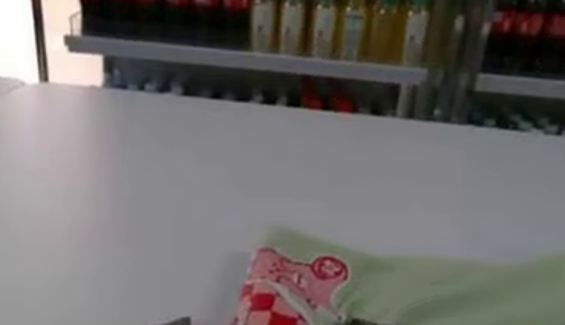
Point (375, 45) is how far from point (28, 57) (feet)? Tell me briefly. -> The straight-line distance between point (28, 57) and point (375, 45) is 4.4 feet.
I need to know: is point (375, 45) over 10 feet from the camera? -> No.
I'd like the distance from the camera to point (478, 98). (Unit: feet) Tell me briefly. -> The camera is separated from point (478, 98) by 4.9 feet.
